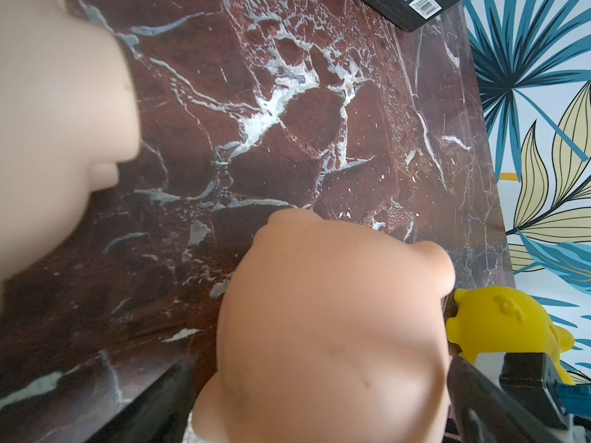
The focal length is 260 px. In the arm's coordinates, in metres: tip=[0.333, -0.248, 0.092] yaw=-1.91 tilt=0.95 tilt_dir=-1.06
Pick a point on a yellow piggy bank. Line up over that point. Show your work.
Yellow piggy bank: pixel (502, 321)
Spot straight below the gripper: (320, 368)
Offset right in the image ~ 0.279 m
Offset up in the image ~ -0.016 m (as if seen from straight overhead; perspective puts the point's pixel above the landing spot)
Image right, in the arm's axes = (cos(yaw), sin(yaw)) = (cos(-1.91), sin(-1.91)) = (-0.333, -0.943)
Image up, in the arm's axes = (-sin(yaw), cos(yaw)) = (0.943, -0.333)
Move = offset right * image right + offset up * image up = 0.279 * (-0.333, -0.943) + (-0.016) * (0.943, -0.333) = (-0.108, -0.258) m
Target = tip + move = (0.333, -0.248) + (-0.108, -0.258) = (0.225, -0.506) m
Distance to move = sqrt((-0.108)**2 + (-0.258)**2) = 0.280 m
Lined up already (within 0.02 m)? 0.280 >= 0.02, so no
